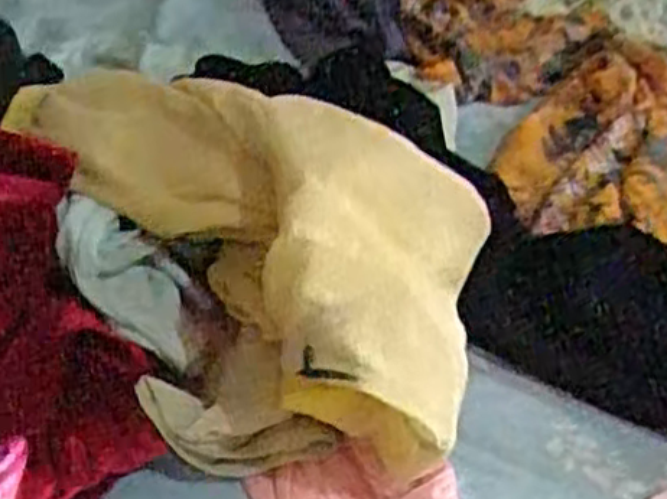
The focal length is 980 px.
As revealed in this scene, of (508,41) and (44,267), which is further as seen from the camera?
(508,41)

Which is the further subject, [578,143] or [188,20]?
[188,20]

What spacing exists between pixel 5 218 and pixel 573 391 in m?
0.38

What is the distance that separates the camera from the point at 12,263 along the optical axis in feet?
1.90

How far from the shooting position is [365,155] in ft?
1.81

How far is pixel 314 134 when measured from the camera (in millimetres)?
567

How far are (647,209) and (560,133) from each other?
0.402 ft

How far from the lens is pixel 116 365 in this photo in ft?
1.90

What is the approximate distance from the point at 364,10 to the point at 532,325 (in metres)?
0.35

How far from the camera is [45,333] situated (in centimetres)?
59.3

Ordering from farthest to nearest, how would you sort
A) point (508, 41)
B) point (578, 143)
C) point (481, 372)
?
point (508, 41) > point (578, 143) > point (481, 372)

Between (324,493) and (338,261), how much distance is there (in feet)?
0.48

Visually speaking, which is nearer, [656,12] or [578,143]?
[578,143]

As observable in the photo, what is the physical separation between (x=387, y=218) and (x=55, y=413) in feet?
0.77

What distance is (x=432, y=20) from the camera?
0.92 m

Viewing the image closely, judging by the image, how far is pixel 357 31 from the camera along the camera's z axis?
2.927ft

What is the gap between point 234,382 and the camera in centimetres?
60.9

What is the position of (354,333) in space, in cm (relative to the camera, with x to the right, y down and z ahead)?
(1.0, 4.2, 49.1)

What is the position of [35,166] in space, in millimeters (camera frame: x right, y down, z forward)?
(-190, -53, 611)

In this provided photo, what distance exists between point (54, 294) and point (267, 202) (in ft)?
0.47

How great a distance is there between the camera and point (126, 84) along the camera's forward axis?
65.3 centimetres

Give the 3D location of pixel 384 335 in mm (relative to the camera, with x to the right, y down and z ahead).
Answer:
(26, 44, 496)

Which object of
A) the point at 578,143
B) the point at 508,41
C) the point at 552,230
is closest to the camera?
the point at 552,230
